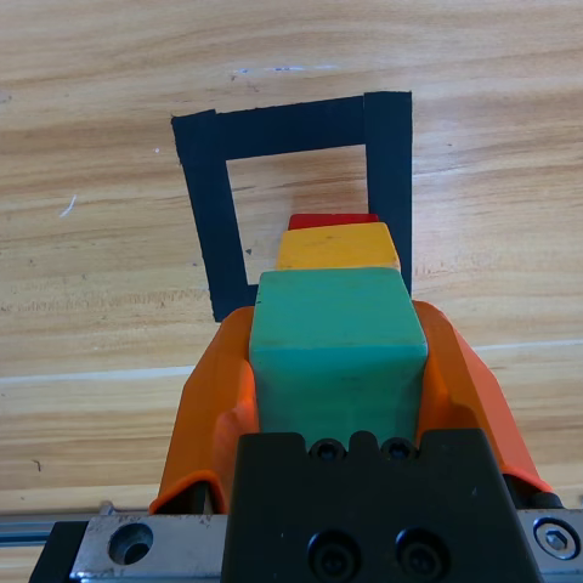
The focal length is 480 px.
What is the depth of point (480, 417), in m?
0.092
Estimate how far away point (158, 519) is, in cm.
7.5
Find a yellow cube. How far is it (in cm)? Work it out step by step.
Pixel: (341, 245)
Edge pixels: (280, 247), (393, 245)
Size in the image = √((393 − 280)² + (247 − 245)²) = 113 px
Physical size ≈ 4.0 cm
Depth = focal length × physical size / size in the image = 480 × 4.0 / 113 = 17.0 cm
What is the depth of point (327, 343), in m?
0.111
